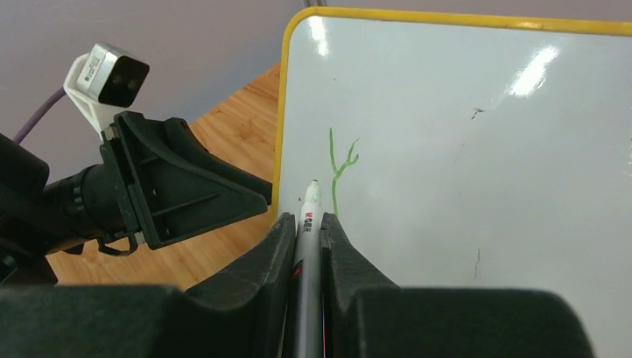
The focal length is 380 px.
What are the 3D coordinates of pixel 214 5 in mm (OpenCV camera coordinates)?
(-166, -282, 610)

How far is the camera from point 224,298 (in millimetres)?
70

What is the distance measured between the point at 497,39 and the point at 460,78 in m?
0.027

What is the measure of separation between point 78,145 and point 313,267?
590 millimetres

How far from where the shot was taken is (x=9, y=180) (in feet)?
0.863

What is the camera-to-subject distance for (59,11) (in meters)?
0.487

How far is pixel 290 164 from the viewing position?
0.929ft

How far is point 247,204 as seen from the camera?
0.903 ft

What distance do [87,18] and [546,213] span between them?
0.582m

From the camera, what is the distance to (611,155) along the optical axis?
0.605 feet

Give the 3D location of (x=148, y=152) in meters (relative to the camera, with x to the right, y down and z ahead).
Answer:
(-0.121, -0.019, 0.274)

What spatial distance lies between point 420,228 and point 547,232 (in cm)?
7.3

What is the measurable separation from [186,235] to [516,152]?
224 mm

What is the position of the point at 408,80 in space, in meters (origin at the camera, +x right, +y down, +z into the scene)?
(0.056, -0.060, 0.227)

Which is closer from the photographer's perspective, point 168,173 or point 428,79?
point 428,79

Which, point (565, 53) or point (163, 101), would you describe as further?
point (163, 101)

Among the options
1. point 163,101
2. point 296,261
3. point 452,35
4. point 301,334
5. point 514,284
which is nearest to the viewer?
point 301,334

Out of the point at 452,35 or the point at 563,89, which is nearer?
the point at 563,89

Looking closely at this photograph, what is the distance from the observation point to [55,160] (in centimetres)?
56.5

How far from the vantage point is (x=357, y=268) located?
92mm

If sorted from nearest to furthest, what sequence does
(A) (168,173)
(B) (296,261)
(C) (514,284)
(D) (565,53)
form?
(B) (296,261) → (D) (565,53) → (C) (514,284) → (A) (168,173)

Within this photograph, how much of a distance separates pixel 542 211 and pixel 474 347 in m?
0.211

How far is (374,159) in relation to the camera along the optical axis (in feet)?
0.822
